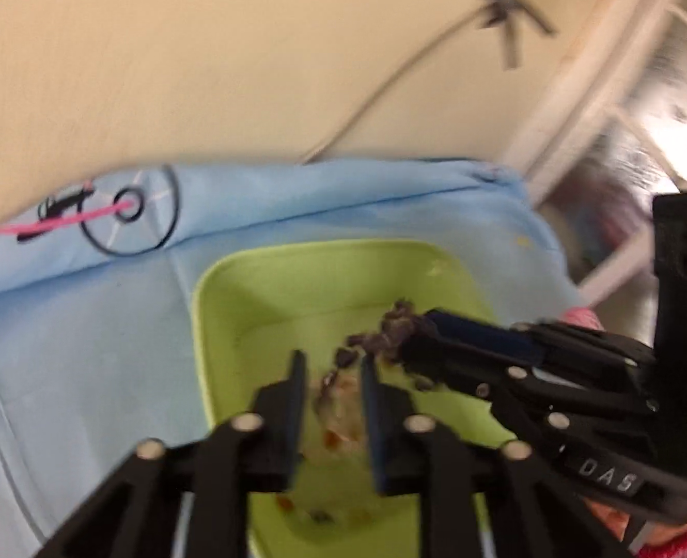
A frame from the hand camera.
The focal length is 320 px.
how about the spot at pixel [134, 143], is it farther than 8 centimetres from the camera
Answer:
Yes
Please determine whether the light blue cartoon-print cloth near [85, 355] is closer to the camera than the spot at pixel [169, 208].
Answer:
Yes
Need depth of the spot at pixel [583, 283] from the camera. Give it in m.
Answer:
About 0.441 metres
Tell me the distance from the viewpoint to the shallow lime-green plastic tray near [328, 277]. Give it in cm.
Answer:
About 19.3 centimetres
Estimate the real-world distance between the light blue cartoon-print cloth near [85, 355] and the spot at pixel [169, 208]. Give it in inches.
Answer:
About 4.2 inches
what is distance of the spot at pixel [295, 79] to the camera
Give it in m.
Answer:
About 0.193 metres
